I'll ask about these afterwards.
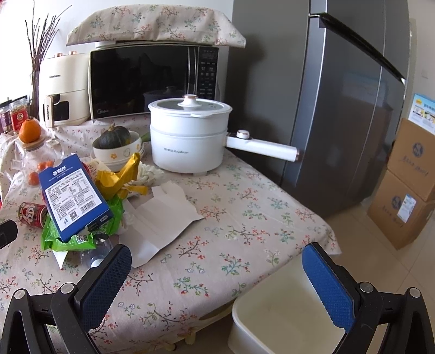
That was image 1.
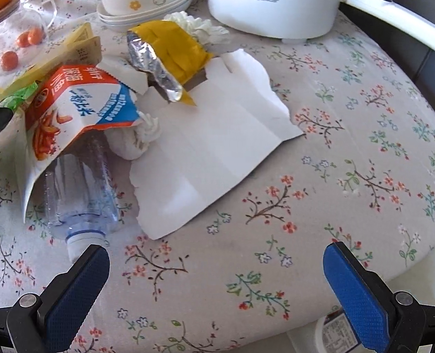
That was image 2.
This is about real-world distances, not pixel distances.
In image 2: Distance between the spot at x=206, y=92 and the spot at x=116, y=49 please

About 18.4 cm.

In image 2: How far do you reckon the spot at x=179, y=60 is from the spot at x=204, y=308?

approx 24.2 cm

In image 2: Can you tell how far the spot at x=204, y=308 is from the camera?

Its depth is about 16.5 cm.

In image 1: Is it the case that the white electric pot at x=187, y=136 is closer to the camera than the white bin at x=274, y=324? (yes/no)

no

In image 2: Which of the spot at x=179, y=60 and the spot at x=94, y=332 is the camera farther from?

It would be the spot at x=179, y=60.

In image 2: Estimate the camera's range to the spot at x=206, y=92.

About 26.7 cm from the camera.

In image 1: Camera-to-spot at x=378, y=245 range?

Its depth is about 72.3 cm.

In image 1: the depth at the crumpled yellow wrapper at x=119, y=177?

It's 31.1 cm away.

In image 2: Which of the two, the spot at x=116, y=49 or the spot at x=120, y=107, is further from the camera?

The spot at x=116, y=49 is the more distant one.

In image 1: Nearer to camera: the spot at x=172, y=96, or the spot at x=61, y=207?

The spot at x=61, y=207.

